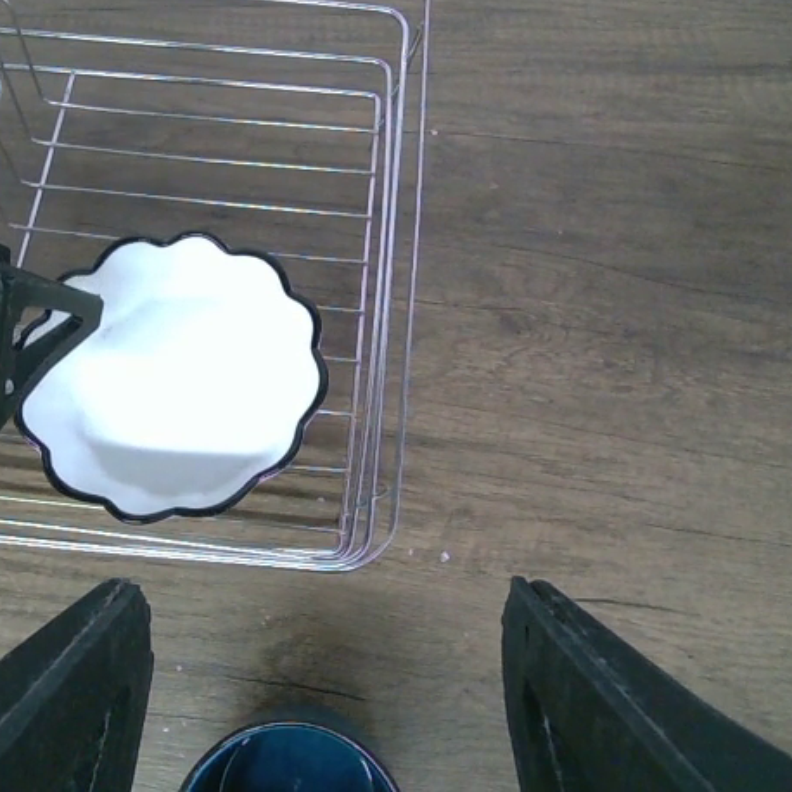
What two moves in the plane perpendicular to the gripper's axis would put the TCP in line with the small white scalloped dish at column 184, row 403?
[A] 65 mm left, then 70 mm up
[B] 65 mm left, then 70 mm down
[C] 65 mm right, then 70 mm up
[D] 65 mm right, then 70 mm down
[B]
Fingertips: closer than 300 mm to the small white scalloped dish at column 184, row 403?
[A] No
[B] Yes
[B]
